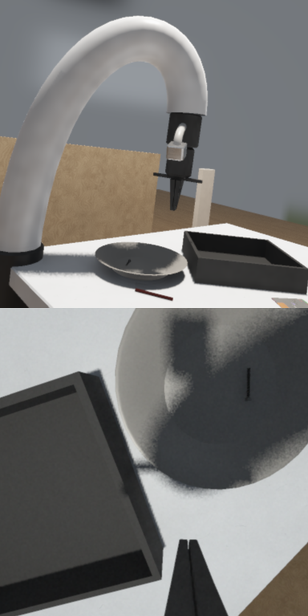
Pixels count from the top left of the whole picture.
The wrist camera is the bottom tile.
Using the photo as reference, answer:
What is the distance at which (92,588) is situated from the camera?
0.197 metres

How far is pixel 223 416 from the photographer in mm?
182

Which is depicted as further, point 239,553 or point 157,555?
point 239,553

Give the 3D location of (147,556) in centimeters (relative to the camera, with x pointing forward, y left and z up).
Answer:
(18.1, 0.5, -7.7)

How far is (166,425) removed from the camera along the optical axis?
0.604 feet

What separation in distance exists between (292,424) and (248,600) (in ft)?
0.646

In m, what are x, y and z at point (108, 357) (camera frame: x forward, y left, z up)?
(0.181, 0.034, 0.081)

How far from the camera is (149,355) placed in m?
0.167

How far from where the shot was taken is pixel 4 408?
161 mm

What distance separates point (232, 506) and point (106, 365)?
164mm

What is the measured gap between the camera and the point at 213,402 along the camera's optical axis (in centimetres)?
18.0

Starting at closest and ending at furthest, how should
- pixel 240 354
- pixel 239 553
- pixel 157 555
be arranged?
1. pixel 240 354
2. pixel 157 555
3. pixel 239 553

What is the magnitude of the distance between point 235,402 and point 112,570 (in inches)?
7.31

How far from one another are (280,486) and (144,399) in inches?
5.70

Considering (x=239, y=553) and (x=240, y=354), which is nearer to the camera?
(x=240, y=354)

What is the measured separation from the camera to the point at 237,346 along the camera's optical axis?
0.548 feet

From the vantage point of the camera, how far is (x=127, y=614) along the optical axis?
0.254 meters
